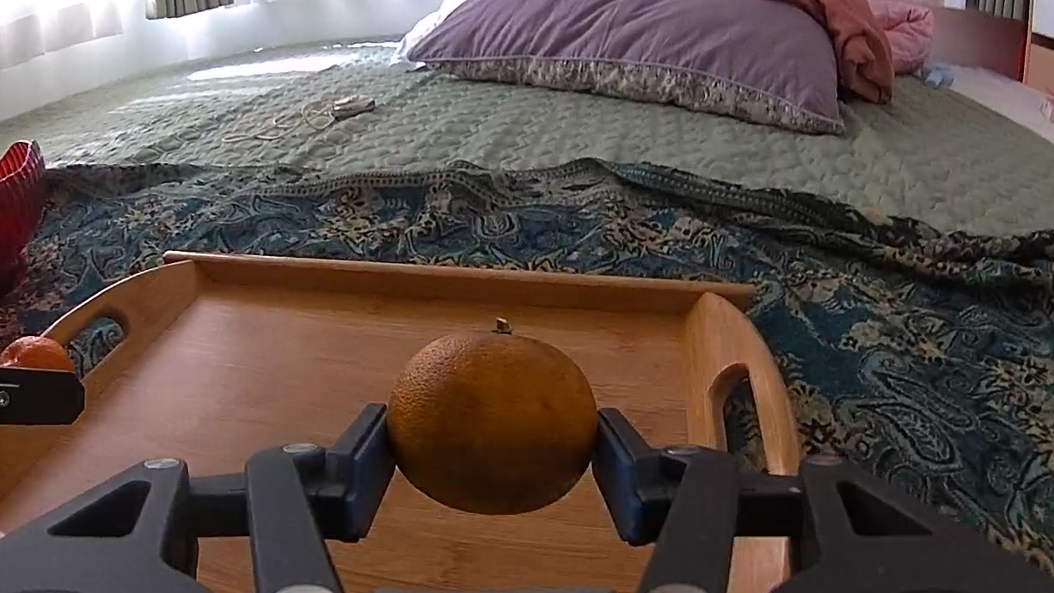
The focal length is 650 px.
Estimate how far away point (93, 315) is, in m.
0.322
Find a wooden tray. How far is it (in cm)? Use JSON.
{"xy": [235, 357], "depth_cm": 32.9}
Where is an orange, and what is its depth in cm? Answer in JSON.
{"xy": [489, 415], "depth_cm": 11.4}
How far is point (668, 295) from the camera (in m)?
0.345
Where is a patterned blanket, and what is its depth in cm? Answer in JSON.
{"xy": [1014, 376], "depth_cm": 27.5}
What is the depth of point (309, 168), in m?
0.650
